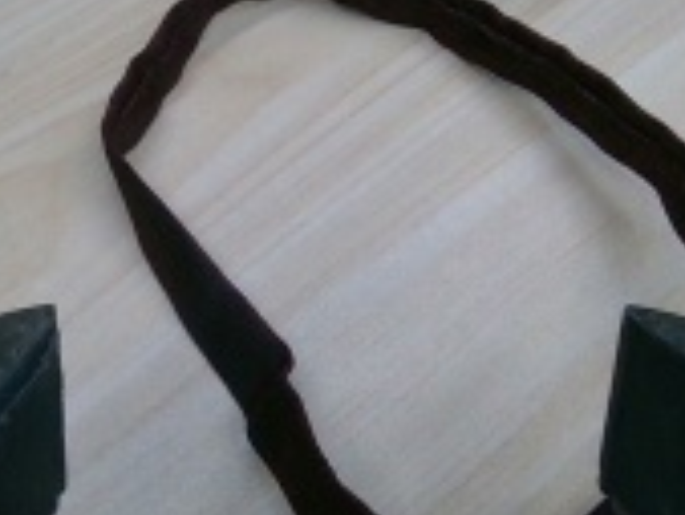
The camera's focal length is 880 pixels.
**Where along the depth axis is the point at column 172, row 338, counting from the camera?**
Close to 0.169 m.

**Find the distance between the point at column 411, row 184 and the camera.**
Approximately 0.189 m.

**How far is it from the point at column 460, row 484 over to the point at column 411, row 184?**
Just about 0.065 m.

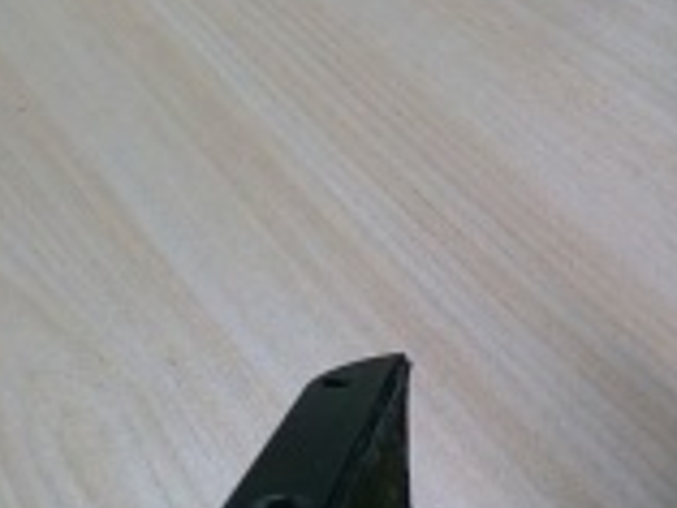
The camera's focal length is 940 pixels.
**Where along the depth axis is the point at column 109, row 398, counting from the camera?**
Close to 0.190 m.

**Find the distance between the point at column 631, row 157 and the camera.**
Approximately 0.157 m.

**How far is it from the point at column 28, row 492 over to the point at column 109, row 398?**
Just about 0.024 m.

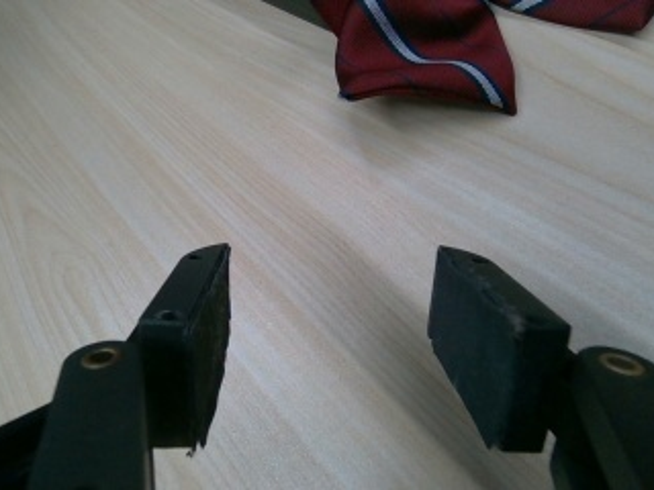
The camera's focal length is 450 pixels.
**Where along the depth axis is the point at column 242, row 39, counting from the camera?**
Close to 0.212 m.

**Find the distance between the point at column 184, row 313 and the camera.**
Approximately 0.071 m.

**How far is it from the point at column 530, row 27 over to the point at column 487, row 252?**
Just about 0.088 m.

